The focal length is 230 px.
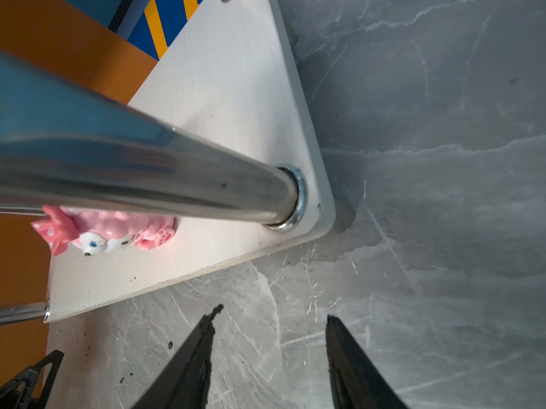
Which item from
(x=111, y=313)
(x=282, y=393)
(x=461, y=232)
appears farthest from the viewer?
(x=111, y=313)

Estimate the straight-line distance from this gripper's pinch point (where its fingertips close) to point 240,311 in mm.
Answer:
117

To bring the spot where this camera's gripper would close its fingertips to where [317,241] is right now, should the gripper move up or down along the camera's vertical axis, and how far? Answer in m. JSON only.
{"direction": "up", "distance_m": 0.023}

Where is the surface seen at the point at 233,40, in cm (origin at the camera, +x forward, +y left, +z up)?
(14.8, 2.6, 10.1)

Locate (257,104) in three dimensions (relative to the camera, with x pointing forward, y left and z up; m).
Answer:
(0.126, 0.009, 0.052)

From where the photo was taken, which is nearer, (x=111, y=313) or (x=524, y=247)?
(x=524, y=247)

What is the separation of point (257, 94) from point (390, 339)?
0.15 m

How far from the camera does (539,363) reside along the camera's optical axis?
10.0 cm

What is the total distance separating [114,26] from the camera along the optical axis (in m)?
0.33

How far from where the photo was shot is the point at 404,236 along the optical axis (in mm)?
134

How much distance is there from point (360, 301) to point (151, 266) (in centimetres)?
15.1

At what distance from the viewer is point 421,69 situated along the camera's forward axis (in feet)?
0.46

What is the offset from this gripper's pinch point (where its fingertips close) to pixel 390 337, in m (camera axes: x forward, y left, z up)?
(0.037, -0.069, -0.022)

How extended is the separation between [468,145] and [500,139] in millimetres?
12

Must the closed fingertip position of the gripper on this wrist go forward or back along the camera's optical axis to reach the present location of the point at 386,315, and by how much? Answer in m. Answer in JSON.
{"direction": "forward", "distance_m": 0.040}

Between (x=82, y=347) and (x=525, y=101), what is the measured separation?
0.64 metres

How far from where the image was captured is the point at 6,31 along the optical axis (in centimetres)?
30.3

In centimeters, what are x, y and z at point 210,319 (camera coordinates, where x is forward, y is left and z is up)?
(22.4, 6.0, -10.3)

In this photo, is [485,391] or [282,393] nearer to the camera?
[485,391]

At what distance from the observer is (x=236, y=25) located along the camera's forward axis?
0.489 ft

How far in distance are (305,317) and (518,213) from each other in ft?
0.42

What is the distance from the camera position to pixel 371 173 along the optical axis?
149 millimetres

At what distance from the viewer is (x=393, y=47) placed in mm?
151

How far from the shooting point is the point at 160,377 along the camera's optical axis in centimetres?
6.6

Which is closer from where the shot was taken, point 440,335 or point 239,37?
point 440,335

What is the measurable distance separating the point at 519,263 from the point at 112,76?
1.771ft

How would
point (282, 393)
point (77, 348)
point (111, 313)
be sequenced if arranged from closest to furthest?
point (282, 393), point (111, 313), point (77, 348)
